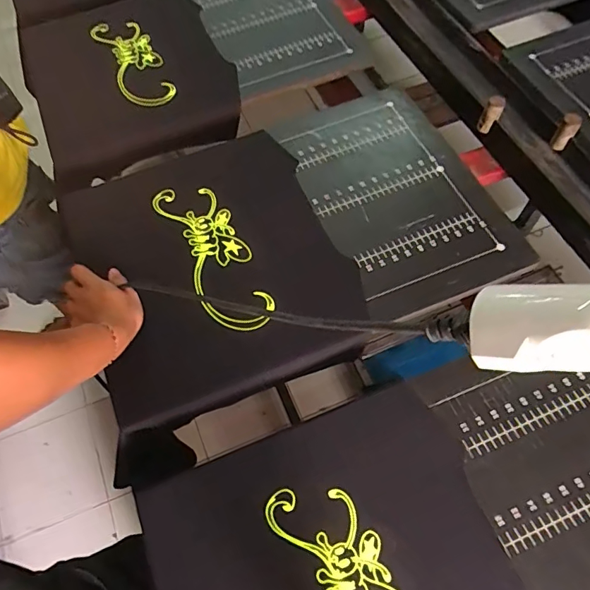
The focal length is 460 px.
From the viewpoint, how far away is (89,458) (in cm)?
142.8

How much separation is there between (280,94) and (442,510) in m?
0.741

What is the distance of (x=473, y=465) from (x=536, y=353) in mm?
363

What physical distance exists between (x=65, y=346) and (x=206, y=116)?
0.516 m

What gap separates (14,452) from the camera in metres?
1.436

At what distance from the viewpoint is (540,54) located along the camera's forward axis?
0.864 meters

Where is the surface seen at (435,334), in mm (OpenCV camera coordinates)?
(79, 23, 262)

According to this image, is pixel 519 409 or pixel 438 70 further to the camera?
pixel 438 70

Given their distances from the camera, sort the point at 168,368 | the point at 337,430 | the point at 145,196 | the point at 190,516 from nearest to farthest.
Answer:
the point at 190,516 < the point at 337,430 < the point at 168,368 < the point at 145,196

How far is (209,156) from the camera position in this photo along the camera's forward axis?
0.748 m

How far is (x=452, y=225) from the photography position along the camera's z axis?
68.1 cm

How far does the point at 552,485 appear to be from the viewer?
1.657 ft

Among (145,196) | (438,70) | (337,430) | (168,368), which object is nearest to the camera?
(337,430)

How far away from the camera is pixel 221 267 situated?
66.6 cm

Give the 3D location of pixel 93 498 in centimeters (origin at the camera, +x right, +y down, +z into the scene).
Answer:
(-62.9, 63.6, 137.3)

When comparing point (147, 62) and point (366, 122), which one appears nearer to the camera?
point (366, 122)

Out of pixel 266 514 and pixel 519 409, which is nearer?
pixel 266 514

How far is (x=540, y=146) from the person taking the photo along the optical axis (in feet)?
2.520

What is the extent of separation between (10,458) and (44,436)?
0.403 ft

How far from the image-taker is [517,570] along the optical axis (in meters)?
0.465

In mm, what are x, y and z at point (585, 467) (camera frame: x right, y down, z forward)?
(323, 193, 515)

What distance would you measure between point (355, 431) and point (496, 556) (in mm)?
188

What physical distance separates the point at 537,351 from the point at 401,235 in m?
0.482
